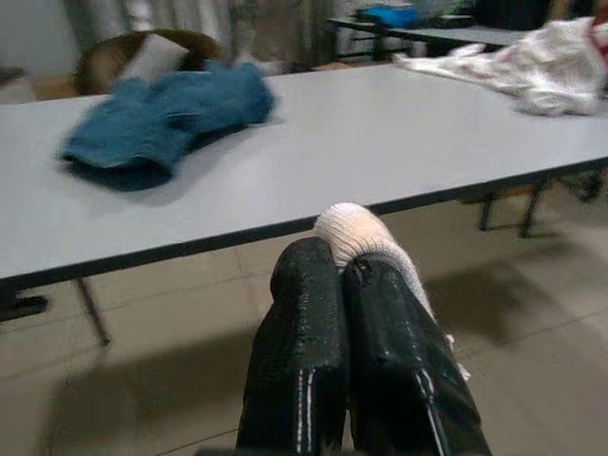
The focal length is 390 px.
If I'm looking through this camera, how far away is point x=282, y=123?
1: 58.8 cm
2: 16.3 cm
3: 38.3 cm
4: 25.0 cm
1
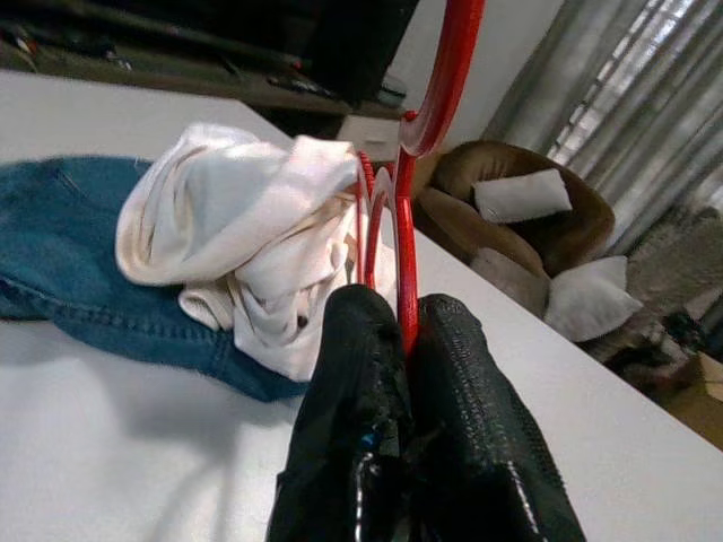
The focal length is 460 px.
If I'm looking through this camera, how far away is point x=217, y=353?
1: 54.6 cm
2: 31.9 cm
2
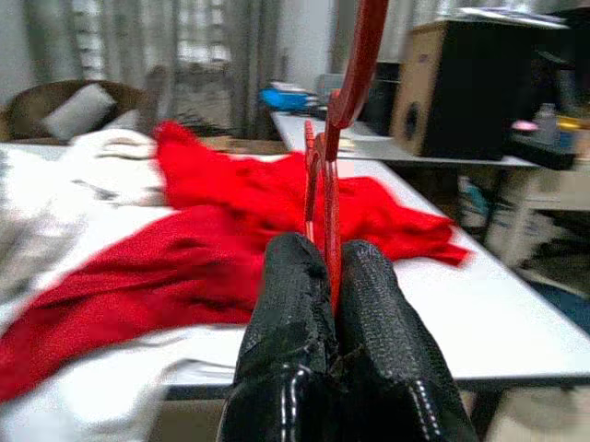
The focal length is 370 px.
If I'm looking through this camera, how far away is point x=315, y=251?
1: 8.2 cm
2: 4.2 cm
3: 2.2 cm
4: 16.0 cm
1
